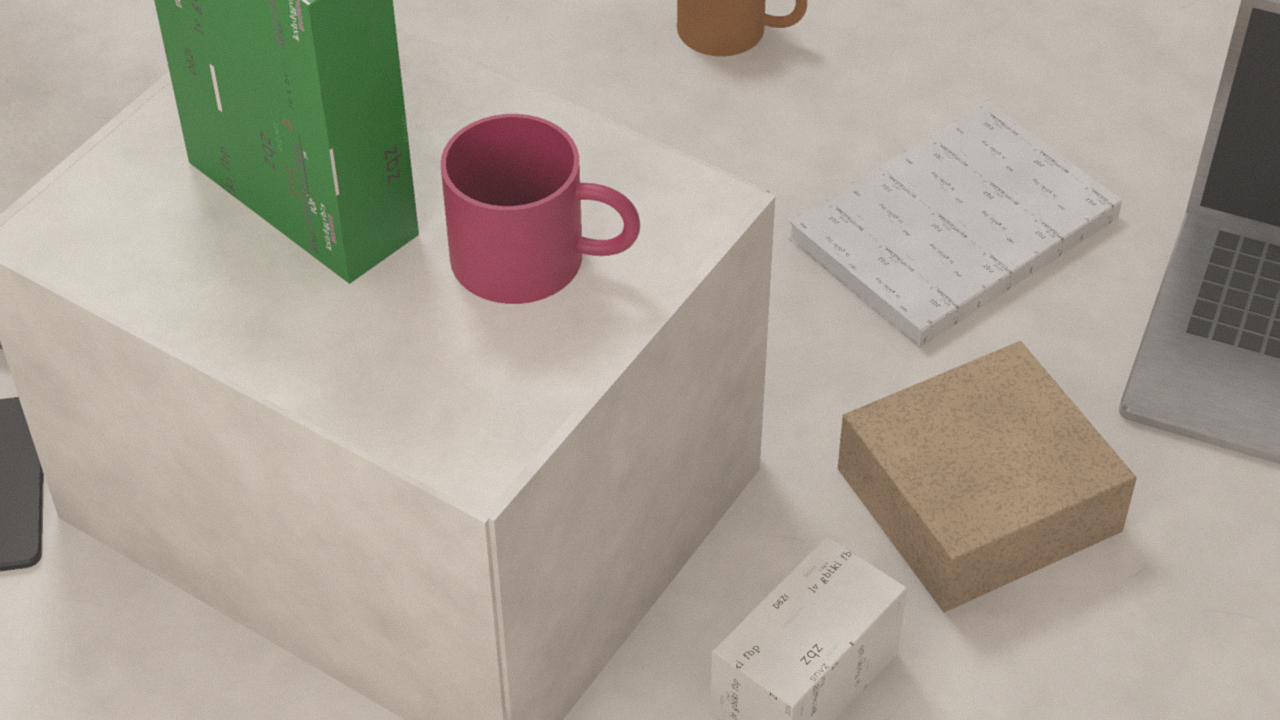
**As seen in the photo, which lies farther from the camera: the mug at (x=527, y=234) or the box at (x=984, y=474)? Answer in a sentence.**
I think the box.

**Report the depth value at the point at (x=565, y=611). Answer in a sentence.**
That's 1.37 m.

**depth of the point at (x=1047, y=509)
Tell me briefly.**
Maybe 1.48 m.

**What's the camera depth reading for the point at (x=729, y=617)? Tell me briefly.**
1.50 m, roughly.

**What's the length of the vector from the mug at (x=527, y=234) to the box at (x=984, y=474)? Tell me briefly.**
About 0.39 m, straight-line.

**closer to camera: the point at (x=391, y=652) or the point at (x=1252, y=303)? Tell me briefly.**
Going with the point at (x=391, y=652).

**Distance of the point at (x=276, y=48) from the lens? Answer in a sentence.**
It's about 1.22 m away.

